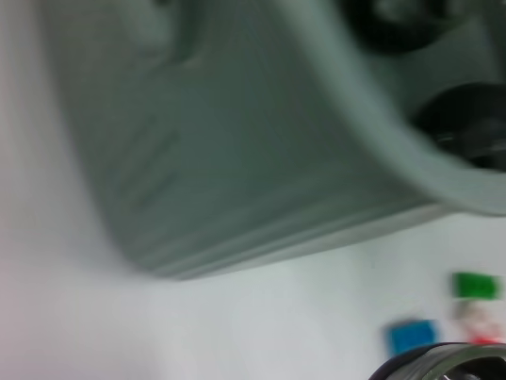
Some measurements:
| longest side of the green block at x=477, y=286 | 3.1 cm. |
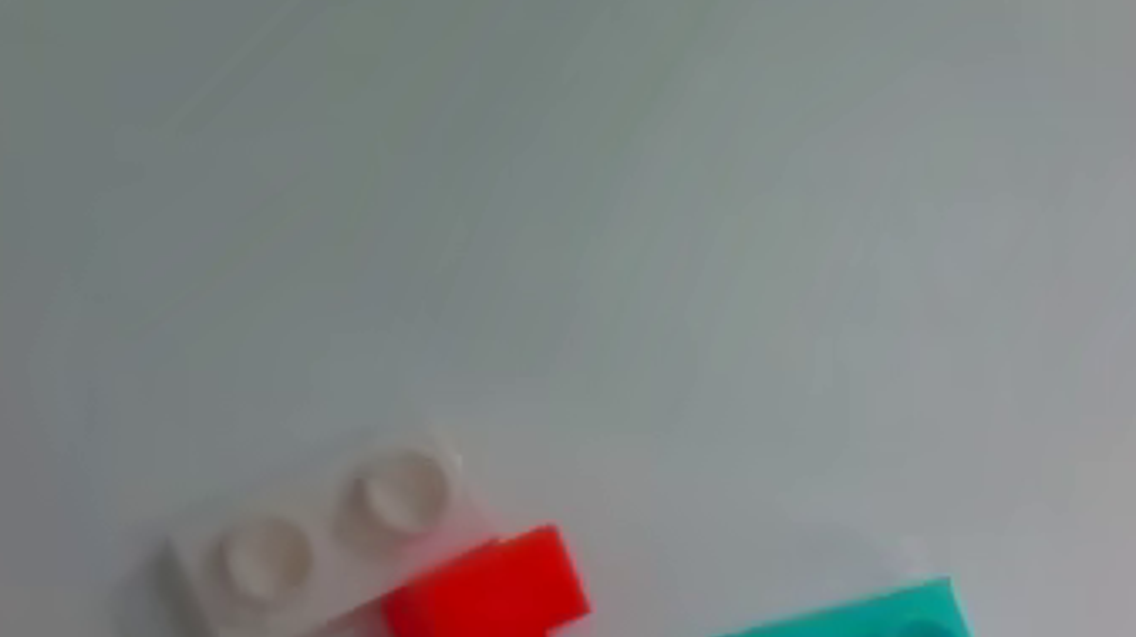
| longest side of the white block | 2.9 cm. |
